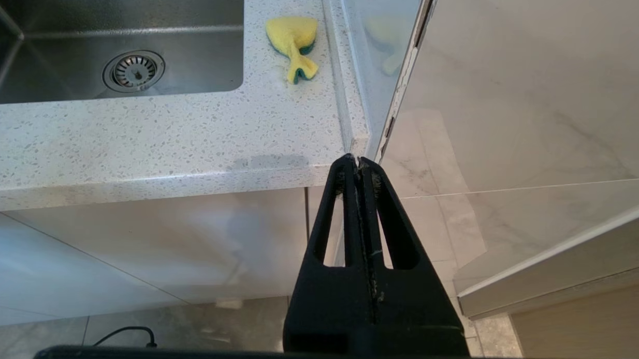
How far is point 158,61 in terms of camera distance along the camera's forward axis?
25.31 inches

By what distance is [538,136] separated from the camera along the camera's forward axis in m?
0.26

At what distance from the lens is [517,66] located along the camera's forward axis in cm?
19.1

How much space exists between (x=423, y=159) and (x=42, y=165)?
333 mm

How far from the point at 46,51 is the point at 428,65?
772 mm

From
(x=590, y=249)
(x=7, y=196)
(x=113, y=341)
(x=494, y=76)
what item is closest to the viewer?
(x=494, y=76)

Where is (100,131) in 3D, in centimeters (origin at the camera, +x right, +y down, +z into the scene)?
(-20.6, -4.5, 31.3)

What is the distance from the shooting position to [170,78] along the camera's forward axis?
0.62m

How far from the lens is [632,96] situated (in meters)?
0.23

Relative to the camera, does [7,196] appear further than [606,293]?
No

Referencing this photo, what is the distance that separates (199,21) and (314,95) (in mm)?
472

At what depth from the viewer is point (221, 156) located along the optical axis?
30.2 cm

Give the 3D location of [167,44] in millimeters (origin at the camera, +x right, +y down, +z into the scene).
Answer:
(-303, -270, 667)

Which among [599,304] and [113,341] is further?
[113,341]

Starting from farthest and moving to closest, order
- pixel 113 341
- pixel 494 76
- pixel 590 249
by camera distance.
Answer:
pixel 113 341
pixel 590 249
pixel 494 76

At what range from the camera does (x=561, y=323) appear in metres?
0.82

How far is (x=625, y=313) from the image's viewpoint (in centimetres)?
63.9

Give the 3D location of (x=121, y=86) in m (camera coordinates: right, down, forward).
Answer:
(-0.362, -0.171, 0.612)

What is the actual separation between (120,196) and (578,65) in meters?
0.36

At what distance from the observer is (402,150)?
263mm

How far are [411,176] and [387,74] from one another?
0.12 meters

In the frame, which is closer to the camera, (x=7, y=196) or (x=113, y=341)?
(x=7, y=196)

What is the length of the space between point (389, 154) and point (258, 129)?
12.8 centimetres
